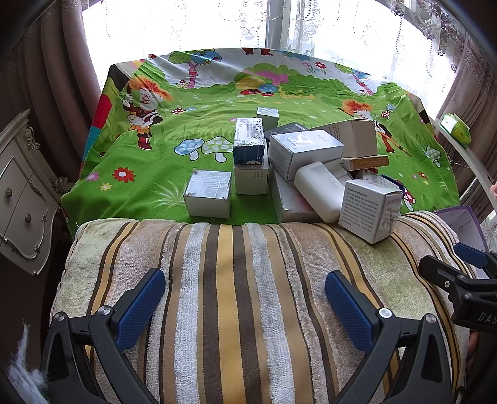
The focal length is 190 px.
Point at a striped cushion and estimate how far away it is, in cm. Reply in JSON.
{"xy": [244, 324], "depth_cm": 8.3}
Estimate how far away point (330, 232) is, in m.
0.143
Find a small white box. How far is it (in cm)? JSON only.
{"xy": [207, 194], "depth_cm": 18.6}
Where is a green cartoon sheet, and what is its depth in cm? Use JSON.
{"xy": [180, 105], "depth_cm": 40.0}
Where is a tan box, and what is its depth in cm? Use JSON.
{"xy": [356, 134], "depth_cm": 19.6}
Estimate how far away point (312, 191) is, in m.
0.171
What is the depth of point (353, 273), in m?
0.107
